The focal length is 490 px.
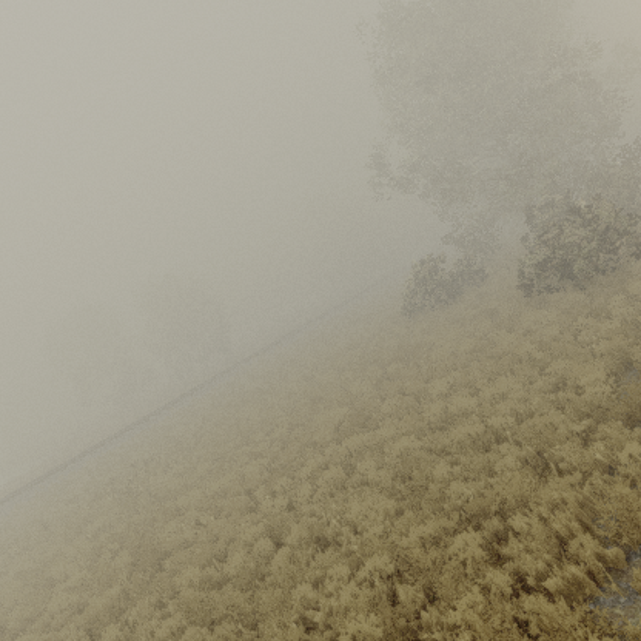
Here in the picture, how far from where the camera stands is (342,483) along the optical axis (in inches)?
454

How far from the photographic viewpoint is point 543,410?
10.9m

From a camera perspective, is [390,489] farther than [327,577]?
Yes

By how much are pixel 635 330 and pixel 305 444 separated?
357 inches

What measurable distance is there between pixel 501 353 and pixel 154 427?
76.8 feet

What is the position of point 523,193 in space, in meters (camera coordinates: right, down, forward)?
(10.96, -7.03, 28.13)

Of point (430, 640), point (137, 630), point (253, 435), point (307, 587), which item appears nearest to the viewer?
point (430, 640)

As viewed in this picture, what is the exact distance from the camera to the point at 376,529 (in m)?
9.06

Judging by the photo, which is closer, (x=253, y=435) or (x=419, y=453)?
(x=419, y=453)

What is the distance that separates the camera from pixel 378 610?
710cm

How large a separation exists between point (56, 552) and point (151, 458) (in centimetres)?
687

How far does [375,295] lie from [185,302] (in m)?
21.4

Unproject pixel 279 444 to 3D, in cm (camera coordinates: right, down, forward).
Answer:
(-144, 413, 1666)

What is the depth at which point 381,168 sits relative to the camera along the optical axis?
32218 millimetres

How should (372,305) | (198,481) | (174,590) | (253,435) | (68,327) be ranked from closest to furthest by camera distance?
(174,590)
(198,481)
(253,435)
(372,305)
(68,327)

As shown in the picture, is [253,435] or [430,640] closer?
[430,640]

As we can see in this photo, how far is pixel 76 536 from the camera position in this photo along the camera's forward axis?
52.6ft

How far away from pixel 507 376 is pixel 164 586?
9.94m

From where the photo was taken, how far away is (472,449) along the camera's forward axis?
10.7m

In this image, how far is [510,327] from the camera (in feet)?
58.4

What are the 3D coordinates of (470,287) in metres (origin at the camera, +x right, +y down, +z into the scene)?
(7.91, -1.83, 27.48)

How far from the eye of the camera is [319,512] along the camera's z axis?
1095 cm
